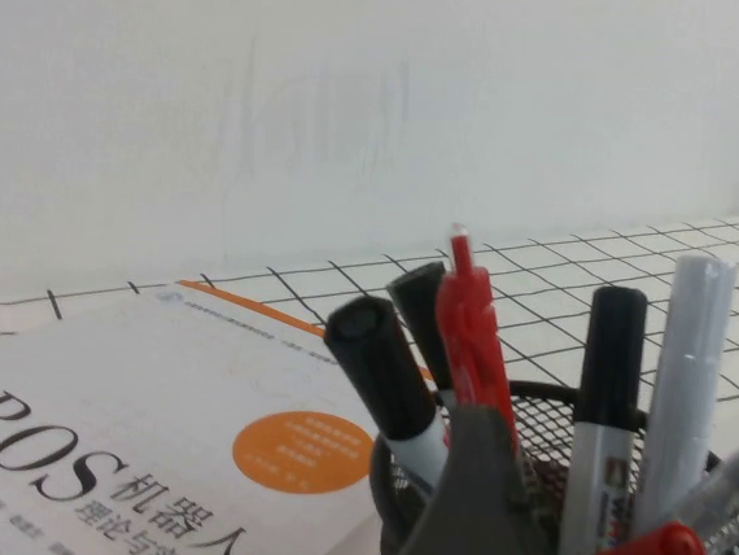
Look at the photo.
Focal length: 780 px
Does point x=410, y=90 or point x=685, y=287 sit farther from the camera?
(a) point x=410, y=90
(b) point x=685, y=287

a

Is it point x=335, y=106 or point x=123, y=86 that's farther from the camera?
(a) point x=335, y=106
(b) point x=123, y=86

a

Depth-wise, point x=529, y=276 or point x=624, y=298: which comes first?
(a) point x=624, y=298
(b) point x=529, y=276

a

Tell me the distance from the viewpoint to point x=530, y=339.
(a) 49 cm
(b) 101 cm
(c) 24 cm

a

